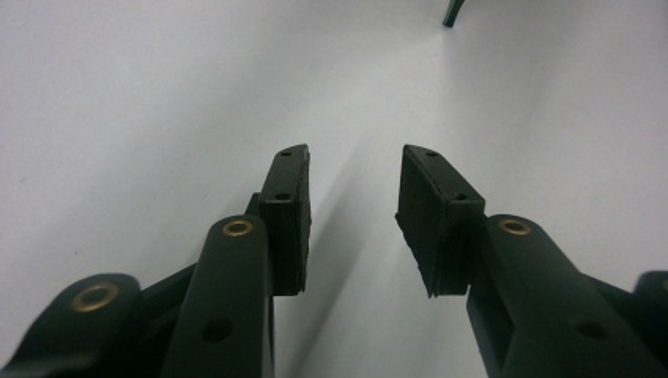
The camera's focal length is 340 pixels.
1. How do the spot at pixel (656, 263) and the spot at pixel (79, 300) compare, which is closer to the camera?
spot at pixel (79, 300)
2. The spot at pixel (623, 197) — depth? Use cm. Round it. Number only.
16
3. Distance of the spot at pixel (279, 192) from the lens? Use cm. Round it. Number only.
8
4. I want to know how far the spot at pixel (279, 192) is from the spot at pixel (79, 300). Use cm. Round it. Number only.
4
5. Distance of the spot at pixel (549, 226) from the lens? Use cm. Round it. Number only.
15
